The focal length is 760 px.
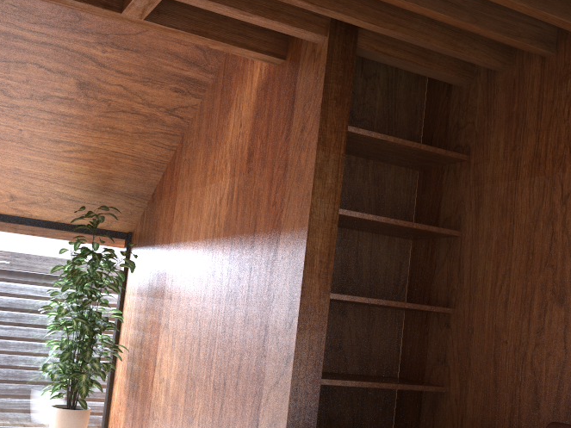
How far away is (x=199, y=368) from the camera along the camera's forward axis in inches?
167

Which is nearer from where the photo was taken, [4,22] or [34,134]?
[4,22]

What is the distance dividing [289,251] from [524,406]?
1.22m

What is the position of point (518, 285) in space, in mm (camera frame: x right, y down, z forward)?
(1016, 312, 3283)

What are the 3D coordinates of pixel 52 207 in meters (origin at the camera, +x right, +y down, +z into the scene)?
(-1.69, -0.05, 5.64)

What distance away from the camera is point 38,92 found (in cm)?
473

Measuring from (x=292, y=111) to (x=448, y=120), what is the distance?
0.86 meters

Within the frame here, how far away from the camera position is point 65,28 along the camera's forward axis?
4380 mm

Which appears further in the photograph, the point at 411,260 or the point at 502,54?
the point at 411,260

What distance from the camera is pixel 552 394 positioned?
3.00 metres

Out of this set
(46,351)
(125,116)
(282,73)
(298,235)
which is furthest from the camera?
(46,351)

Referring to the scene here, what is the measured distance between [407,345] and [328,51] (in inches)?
61.6

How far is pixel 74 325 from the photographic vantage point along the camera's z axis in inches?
202

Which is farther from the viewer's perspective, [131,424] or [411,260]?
[131,424]

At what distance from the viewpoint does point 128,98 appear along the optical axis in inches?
191

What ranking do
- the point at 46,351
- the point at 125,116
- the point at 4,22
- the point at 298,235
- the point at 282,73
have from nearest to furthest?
1. the point at 298,235
2. the point at 282,73
3. the point at 4,22
4. the point at 125,116
5. the point at 46,351

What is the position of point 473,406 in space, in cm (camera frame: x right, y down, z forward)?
(86, 88, 341)

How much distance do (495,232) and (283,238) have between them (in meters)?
0.98

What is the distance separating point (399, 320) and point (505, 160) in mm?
1038

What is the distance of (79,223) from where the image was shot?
5841mm

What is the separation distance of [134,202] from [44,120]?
3.38 ft

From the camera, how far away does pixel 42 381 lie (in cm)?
567

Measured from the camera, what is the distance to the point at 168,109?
4.99 m
